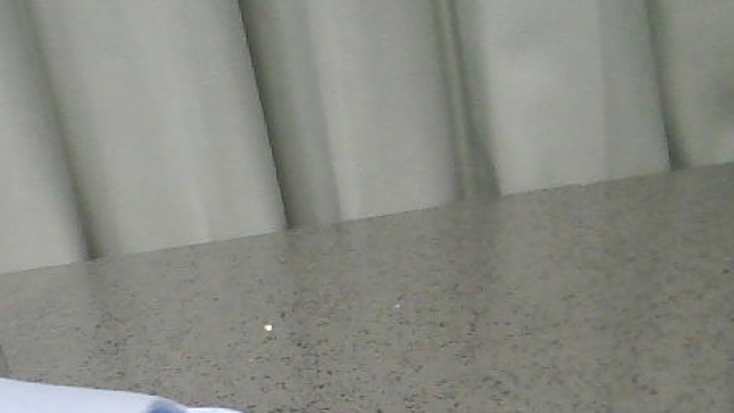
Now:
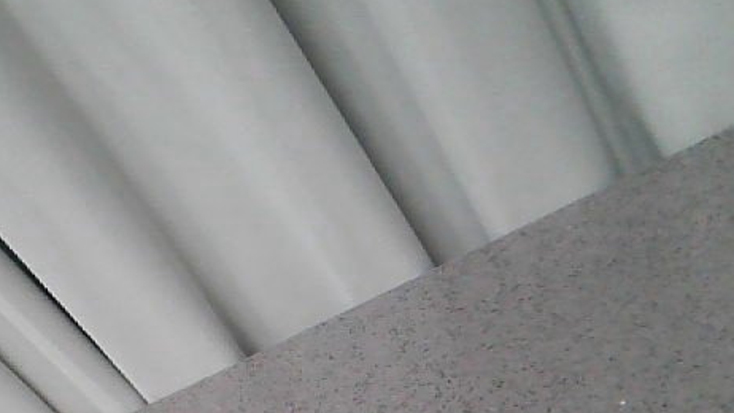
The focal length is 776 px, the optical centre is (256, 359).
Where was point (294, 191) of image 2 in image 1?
[187, 107]
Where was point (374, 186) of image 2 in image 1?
[257, 132]
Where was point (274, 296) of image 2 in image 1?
[138, 212]
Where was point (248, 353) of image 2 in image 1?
[95, 260]
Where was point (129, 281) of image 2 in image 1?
[5, 138]
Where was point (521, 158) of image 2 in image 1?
[387, 151]
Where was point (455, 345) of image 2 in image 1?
[280, 268]
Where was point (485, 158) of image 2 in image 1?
[357, 139]
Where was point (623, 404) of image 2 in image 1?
[397, 306]
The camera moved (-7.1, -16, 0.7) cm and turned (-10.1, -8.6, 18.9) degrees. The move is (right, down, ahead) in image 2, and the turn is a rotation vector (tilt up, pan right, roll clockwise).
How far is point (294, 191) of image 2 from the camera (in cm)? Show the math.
Same point in image 1: (187, 107)
Lens distortion: small
Corrected for the turn = (187, 107) rotated by (10.1, 8.6, -18.9) degrees = (195, -29)
Shift in y = -29 − 191 = -220 px
Pixels from centre = -29 − 359 = -388 px
Depth = (focal length × move down − pixels from centre × move ahead) ÷ shift = (776 × (-16) − (-388) × 0.7) ÷ (-220) = (-12416 − (-271.6)) ÷ (-220) = -12144.4 ÷ (-220) = 55.2 cm
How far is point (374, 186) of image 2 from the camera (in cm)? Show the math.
Same point in image 1: (257, 132)
Lens distortion: small
Corrected for the turn = (257, 132) rotated by (10.1, 8.6, -18.9) degrees = (273, -32)
Shift in y = -32 − 186 = -218 px
Pixels from centre = -32 − 359 = -391 px
Depth = (focal length × move down − pixels from centre × move ahead) ÷ shift = (776 × (-16) − (-391) × 0.7) ÷ (-218) = (-12416 − (-273.7)) ÷ (-218) = -12142.3 ÷ (-218) = 55.7 cm
